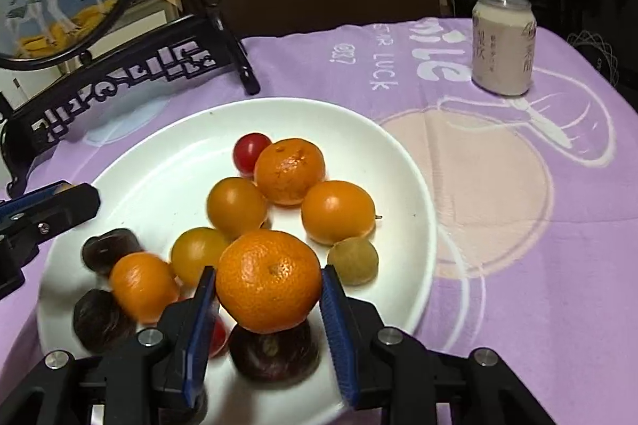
**Question:** Tell me the width of the orange at (268,273) in the real world.
**Answer:** 36 mm

**Question:** So which is further, the orange at (268,273) or the tangerine at (144,285)?
**Answer:** the tangerine

**Question:** Report the depth value at the fruit plate.
**Answer:** 261 mm

**Question:** Between the orange at (268,273) and the tangerine at (144,285), what's the distance?
**Answer:** 87 mm

